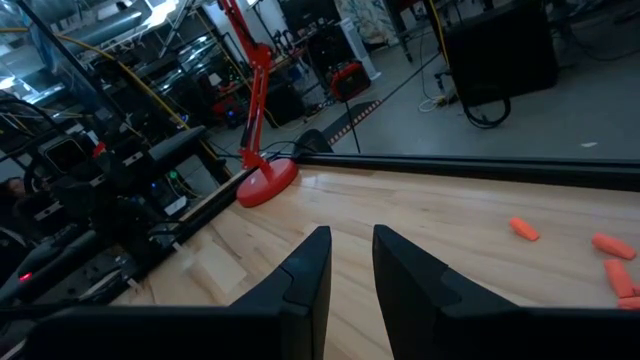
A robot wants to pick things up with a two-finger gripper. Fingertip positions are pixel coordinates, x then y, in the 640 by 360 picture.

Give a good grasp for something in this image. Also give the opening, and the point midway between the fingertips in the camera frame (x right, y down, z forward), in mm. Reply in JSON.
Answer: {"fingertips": [[507, 241], [535, 219]], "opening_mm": 34, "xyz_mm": [178, 44, 289]}

